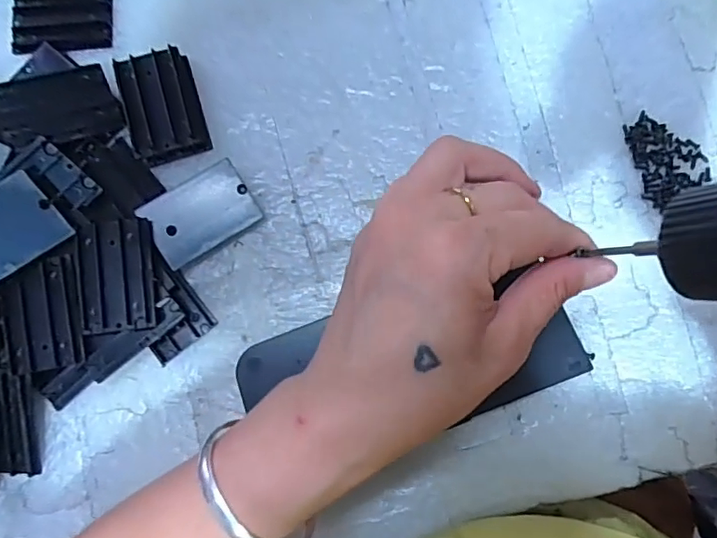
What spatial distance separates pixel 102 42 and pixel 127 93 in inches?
1.49

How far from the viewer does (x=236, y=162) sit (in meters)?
0.312

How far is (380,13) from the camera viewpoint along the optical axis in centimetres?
32.4

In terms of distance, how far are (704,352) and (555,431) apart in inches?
3.47

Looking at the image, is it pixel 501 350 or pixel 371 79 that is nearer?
pixel 501 350

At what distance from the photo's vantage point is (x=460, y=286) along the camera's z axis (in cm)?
16.8

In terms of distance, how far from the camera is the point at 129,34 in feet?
1.083

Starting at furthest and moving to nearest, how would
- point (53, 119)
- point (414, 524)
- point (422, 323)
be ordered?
point (53, 119)
point (414, 524)
point (422, 323)

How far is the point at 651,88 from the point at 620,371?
15.5 cm

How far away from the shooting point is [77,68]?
320mm

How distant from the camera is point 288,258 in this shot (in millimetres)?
304

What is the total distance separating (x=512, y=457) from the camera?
0.276 m

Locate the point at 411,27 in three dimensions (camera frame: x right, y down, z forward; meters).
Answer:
(0.031, -0.132, 0.321)

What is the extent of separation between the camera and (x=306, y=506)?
186 mm

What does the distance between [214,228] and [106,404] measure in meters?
0.108

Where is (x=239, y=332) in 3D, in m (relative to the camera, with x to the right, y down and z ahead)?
(-0.061, 0.035, 0.298)

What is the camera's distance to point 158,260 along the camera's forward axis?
29.6cm

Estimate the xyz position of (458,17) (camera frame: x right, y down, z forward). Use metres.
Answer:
(0.057, -0.138, 0.319)

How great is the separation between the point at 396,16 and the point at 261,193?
125 mm

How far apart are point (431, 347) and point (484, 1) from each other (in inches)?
9.10

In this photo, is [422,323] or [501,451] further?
[501,451]

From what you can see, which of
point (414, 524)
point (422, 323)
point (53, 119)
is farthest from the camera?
point (53, 119)
